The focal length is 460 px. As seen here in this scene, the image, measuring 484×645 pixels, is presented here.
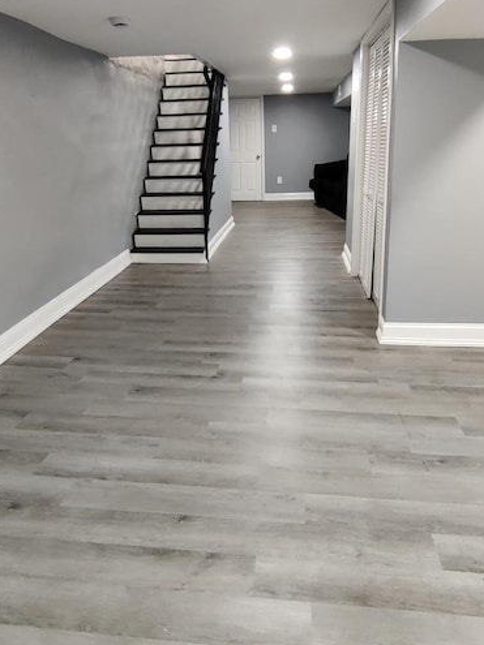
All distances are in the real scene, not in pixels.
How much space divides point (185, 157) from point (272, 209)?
3.44 metres

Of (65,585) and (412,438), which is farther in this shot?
(412,438)

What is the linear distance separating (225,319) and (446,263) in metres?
1.65

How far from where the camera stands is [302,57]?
4598mm

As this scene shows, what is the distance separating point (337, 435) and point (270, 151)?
8348 mm

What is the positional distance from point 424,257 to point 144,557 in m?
2.36

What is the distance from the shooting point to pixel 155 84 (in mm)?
5803

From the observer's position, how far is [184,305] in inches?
156

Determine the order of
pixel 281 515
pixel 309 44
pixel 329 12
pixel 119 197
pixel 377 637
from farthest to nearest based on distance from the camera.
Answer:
pixel 119 197 > pixel 309 44 > pixel 329 12 > pixel 281 515 > pixel 377 637

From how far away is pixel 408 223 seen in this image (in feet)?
9.60

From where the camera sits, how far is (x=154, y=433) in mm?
2291

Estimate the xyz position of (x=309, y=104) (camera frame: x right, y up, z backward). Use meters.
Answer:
(1.39, 4.48, -9.13)

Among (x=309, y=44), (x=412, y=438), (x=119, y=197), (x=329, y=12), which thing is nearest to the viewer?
(x=412, y=438)

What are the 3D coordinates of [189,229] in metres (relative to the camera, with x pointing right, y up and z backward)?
(-0.59, 1.07, -5.16)

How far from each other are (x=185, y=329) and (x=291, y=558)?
2.10 m

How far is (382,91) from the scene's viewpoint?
3.26 metres

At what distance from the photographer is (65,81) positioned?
3.57 meters

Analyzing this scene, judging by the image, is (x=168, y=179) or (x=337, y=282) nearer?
(x=337, y=282)

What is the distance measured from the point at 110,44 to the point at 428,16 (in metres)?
2.78

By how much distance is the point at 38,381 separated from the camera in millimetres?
2794

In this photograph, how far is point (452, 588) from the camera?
1.51 metres

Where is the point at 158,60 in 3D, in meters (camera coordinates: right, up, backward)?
(-1.11, 3.50, -5.90)

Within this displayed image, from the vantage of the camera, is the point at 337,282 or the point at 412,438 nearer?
the point at 412,438
